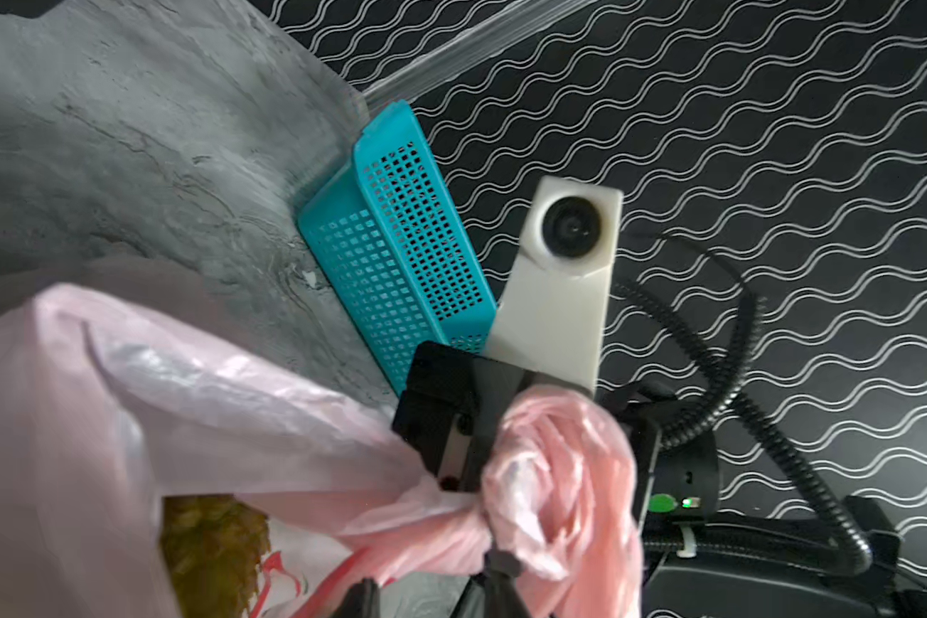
### Please find the distance between the teal basket at (381, 226) and the gripper's fingertips. I need it in inches. No need to be exact. Don't use digits.
fifteen inches

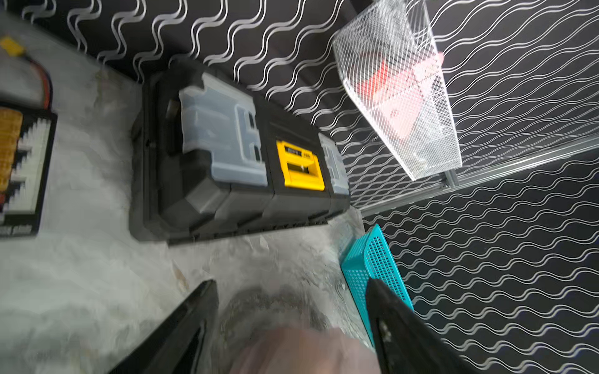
### Please find the distance between the black toolbox at (238, 169) and the gripper's fingertips. I need it in inches. No need to be exact. Don't use digits.
seven inches

